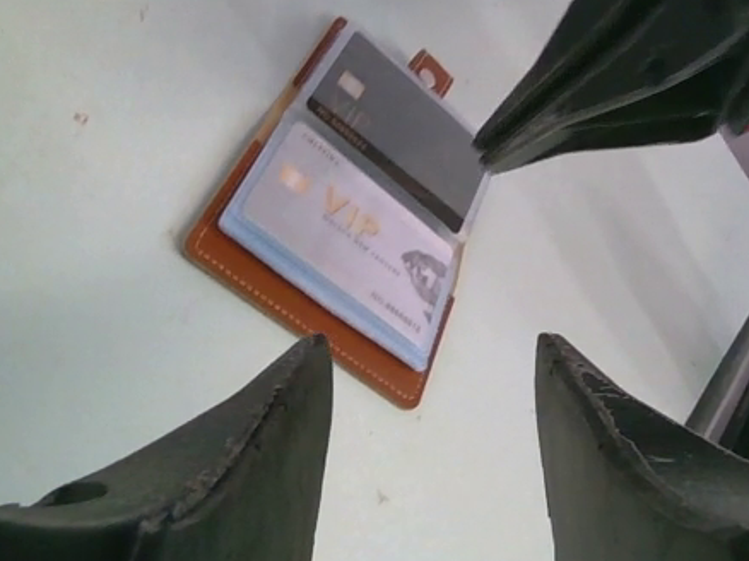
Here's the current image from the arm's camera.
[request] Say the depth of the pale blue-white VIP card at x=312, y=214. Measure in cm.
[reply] 27.5 centimetres.
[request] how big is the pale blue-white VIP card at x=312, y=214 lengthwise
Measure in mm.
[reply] 93 millimetres.
